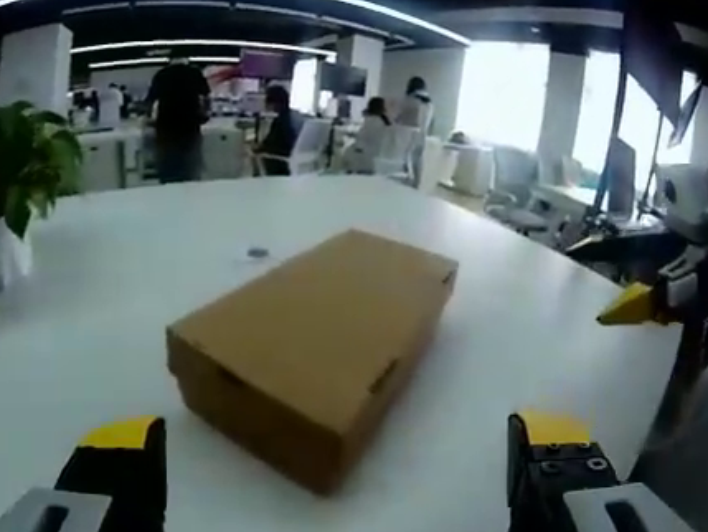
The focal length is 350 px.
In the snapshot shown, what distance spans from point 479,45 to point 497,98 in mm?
1065

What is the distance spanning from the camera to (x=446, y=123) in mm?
5359

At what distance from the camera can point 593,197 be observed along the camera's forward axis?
7.279 feet

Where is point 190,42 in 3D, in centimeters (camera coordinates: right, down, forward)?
(-291.2, -407.6, 484.9)

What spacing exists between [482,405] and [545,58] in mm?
5612

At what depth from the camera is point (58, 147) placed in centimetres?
35.9

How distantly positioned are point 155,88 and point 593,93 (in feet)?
17.096

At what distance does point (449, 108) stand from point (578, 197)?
3951 mm

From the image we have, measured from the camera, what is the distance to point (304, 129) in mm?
2538

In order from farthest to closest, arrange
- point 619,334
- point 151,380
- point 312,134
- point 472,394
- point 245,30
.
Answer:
point 245,30 > point 312,134 > point 619,334 > point 472,394 > point 151,380

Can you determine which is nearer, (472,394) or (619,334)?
(472,394)

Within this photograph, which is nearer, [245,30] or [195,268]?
[195,268]

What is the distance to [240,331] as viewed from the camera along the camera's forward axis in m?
0.247

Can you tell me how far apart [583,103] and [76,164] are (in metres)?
5.406

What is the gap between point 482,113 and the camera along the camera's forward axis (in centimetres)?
492.1

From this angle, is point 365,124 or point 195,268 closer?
point 195,268

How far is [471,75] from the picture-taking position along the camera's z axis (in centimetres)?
497.4

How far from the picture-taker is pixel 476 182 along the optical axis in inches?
185.83

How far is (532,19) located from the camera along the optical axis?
10.541 feet

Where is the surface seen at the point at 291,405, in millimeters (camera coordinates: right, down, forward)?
(-36, 82, 191)

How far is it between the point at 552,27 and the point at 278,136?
159.39 inches

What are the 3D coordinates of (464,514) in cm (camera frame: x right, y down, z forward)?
(8.8, 19.1, 20.9)

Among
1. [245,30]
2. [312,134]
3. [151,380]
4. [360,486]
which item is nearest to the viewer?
[360,486]
